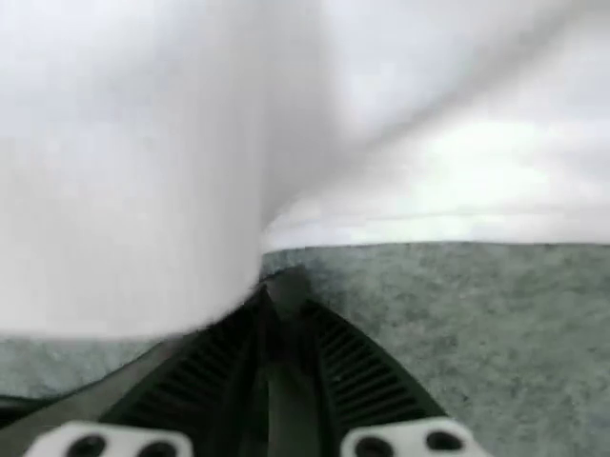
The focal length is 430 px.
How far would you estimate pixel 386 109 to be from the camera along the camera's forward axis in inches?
3.63

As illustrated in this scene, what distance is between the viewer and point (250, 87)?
0.094m

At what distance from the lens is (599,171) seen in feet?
0.312

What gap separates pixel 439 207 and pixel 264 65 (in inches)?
2.02

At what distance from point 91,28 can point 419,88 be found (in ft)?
0.227

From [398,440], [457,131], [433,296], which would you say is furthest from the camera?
[433,296]

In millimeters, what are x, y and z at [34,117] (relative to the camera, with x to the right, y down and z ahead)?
(-62, -26, 104)

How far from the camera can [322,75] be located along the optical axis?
0.090 meters

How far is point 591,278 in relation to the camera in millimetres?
108

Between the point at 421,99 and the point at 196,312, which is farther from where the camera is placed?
the point at 196,312

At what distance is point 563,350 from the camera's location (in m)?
0.119

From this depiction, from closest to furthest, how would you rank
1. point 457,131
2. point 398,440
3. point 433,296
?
point 398,440 → point 457,131 → point 433,296

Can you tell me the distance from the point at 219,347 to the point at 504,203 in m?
0.074

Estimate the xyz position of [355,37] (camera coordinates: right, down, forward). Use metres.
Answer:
(0.012, -0.037, 0.086)

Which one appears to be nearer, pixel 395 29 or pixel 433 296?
pixel 395 29

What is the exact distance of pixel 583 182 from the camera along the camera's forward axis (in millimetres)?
96

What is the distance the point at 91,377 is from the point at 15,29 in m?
0.105

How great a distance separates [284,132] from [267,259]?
34 mm

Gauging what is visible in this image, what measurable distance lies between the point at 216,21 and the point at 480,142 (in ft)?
0.200

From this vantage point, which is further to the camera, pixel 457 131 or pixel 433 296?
pixel 433 296

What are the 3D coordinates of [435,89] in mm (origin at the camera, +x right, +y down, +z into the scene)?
(29, -28, 89)

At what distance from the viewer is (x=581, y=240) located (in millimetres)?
103

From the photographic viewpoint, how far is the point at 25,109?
0.103 metres
